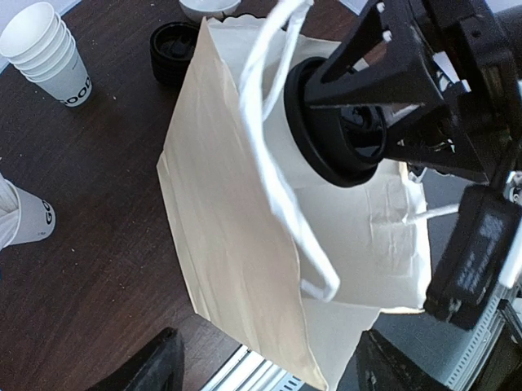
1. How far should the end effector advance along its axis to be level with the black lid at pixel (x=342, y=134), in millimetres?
78 millimetres
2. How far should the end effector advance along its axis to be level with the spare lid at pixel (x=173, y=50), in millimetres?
339 millimetres
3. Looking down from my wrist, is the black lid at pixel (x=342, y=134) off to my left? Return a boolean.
false
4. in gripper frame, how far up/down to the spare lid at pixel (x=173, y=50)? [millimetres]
up by 149 millimetres
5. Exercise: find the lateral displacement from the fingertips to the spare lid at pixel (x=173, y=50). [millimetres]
left by 143 millimetres
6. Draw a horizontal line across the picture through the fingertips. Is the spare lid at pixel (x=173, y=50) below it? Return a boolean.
false
